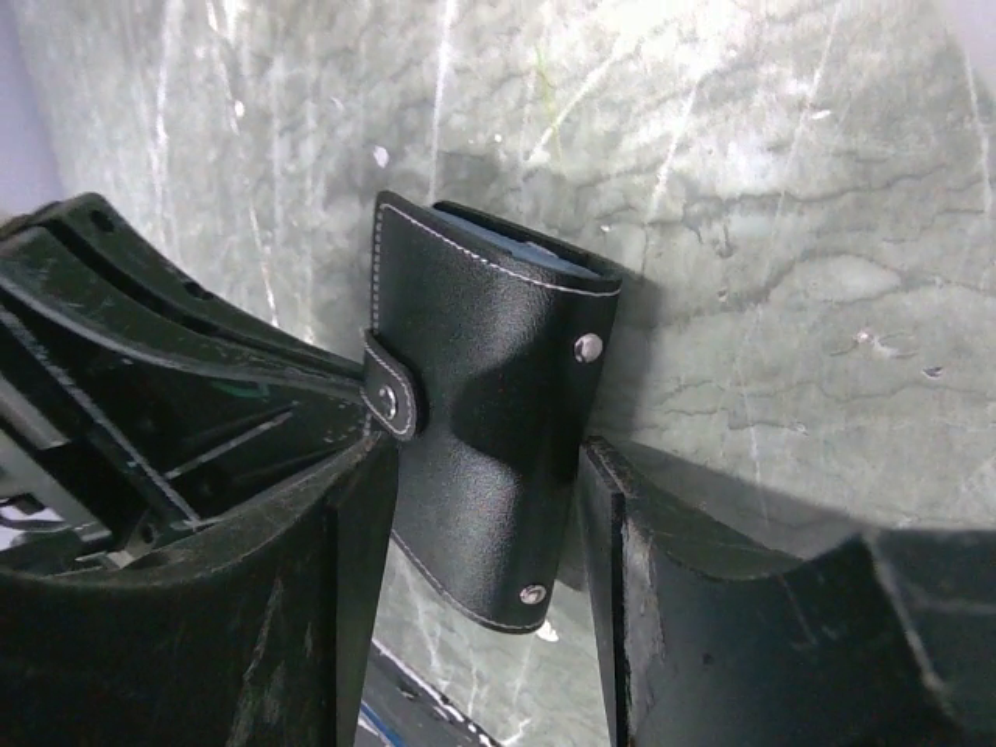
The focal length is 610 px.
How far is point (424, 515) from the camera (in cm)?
17.3
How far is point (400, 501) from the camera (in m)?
0.181
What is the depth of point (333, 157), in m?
0.214
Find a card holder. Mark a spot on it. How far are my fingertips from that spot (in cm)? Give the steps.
Where the fingertips would meet: at (496, 438), depth ≈ 14.9 cm
Card holder: at (498, 358), depth ≈ 13.6 cm
Ahead = object depth - fingertip depth = 13.6 - 14.9 = -1.3 cm
Right of the fingertips ≈ 0.1 cm
Down from the fingertips ≈ -1.9 cm
Total distance = sqrt(ahead^2 + right^2 + down^2) = sqrt((-1.3)^2 + 0.1^2 + (-1.9)^2) = 2.3 cm
